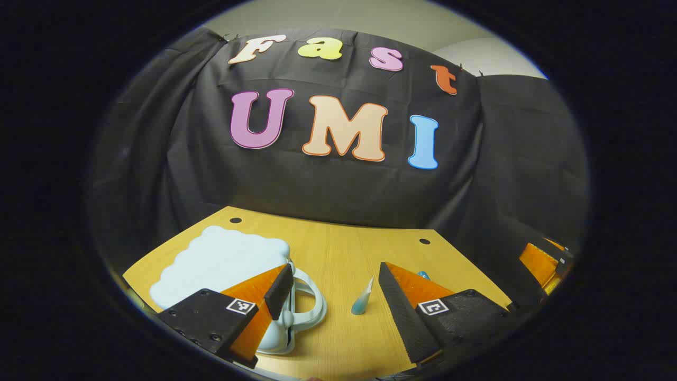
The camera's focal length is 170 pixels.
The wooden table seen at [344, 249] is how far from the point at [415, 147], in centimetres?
About 57.0 centimetres.
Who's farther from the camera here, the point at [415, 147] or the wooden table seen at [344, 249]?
It would be the point at [415, 147].
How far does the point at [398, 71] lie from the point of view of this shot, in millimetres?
The point at [398, 71] sits about 564 millimetres away.
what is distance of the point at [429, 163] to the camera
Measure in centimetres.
Roughly 70.0 centimetres.
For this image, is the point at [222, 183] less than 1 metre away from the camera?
yes
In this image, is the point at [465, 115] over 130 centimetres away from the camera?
no
